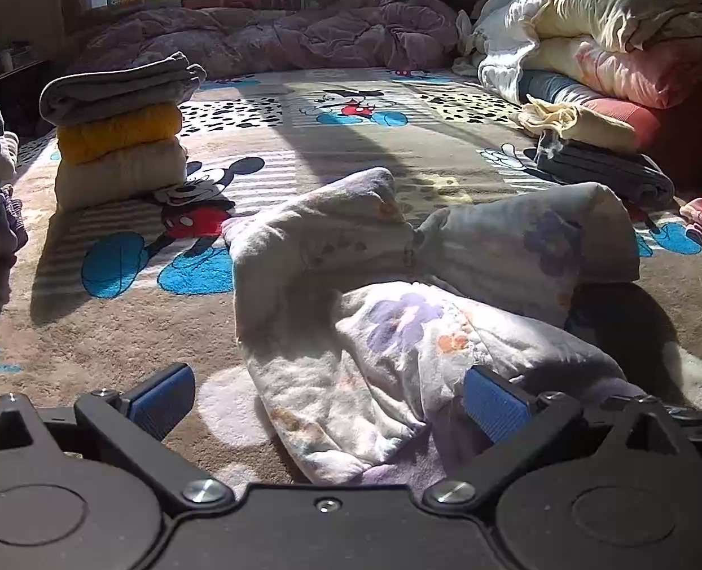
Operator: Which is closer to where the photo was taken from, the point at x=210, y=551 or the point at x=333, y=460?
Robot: point at x=210, y=551
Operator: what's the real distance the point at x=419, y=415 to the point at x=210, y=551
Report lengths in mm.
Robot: 204
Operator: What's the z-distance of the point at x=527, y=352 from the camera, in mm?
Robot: 218
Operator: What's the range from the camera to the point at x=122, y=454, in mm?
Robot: 66
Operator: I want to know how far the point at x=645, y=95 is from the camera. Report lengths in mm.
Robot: 594
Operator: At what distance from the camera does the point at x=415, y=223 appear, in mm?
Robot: 460
